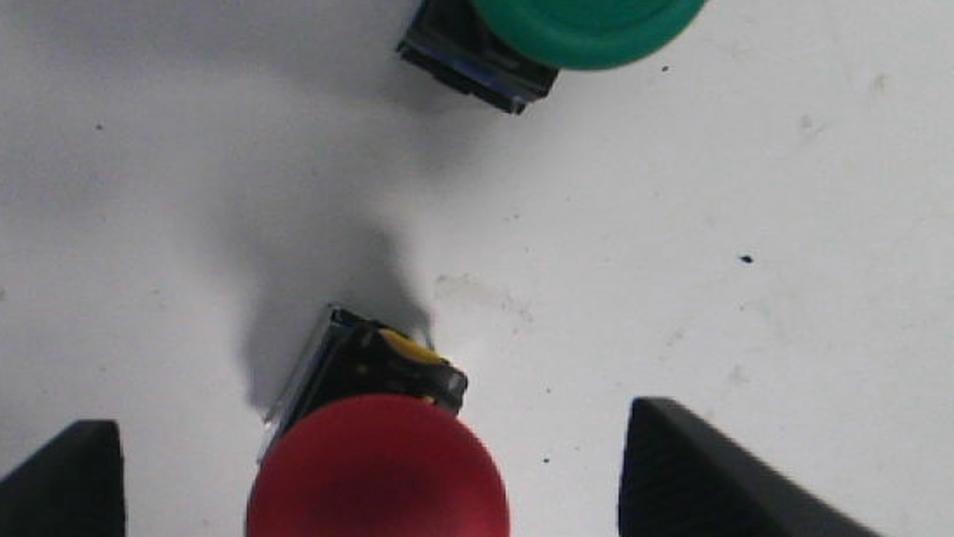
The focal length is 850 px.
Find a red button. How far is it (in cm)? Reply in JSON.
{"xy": [376, 510], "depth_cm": 12.4}
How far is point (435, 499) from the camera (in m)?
0.125
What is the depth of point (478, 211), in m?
0.200
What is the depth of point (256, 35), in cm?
19.2
